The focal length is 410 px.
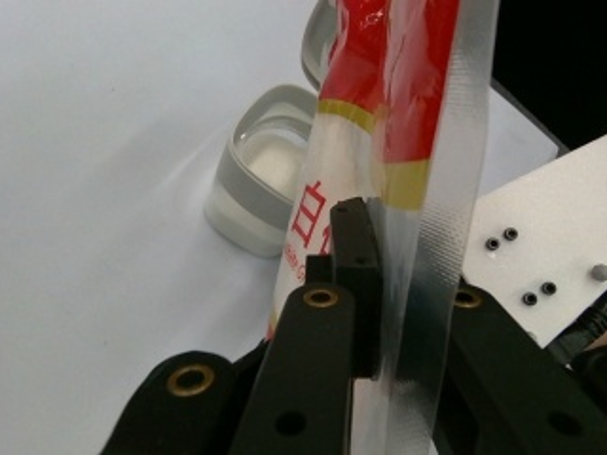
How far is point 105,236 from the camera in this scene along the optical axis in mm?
287

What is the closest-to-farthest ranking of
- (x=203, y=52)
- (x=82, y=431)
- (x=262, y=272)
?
(x=82, y=431) < (x=262, y=272) < (x=203, y=52)

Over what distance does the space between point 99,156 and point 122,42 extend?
0.346ft

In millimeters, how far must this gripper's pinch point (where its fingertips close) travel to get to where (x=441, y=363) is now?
51

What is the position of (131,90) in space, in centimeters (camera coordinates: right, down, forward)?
(-13.4, -10.8, 32.9)

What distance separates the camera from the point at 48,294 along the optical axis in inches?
10.41

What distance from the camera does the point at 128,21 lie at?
34.8cm

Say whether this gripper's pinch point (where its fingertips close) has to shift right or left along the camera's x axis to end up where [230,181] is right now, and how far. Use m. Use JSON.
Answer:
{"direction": "left", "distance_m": 0.057}

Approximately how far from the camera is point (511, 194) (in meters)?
0.148

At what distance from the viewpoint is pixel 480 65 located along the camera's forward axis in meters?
0.061

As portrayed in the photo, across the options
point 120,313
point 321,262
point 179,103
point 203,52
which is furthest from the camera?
point 203,52

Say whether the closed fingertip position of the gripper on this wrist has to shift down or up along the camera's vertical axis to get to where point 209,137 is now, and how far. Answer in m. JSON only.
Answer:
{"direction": "up", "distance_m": 0.075}

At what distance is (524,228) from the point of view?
0.482ft

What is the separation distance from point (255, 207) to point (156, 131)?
5.22 inches

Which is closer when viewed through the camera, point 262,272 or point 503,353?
point 503,353

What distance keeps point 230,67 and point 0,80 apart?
0.168m

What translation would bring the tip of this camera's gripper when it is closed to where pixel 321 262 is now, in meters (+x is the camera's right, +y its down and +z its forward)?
(-0.011, 0.006, -0.011)

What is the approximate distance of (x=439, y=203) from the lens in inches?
2.55

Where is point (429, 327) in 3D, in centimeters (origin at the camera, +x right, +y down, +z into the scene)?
(2.1, 1.6, 6.6)

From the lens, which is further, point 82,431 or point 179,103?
point 179,103

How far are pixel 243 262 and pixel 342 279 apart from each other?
23.5 centimetres

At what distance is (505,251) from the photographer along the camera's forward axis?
14.9cm

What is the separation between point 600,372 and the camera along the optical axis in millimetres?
58

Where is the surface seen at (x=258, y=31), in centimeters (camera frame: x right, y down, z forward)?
(-4.2, -18.6, 39.2)

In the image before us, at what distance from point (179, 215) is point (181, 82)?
0.118 m

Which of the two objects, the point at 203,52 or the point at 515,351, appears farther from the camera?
the point at 203,52

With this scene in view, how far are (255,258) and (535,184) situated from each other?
8.41 inches
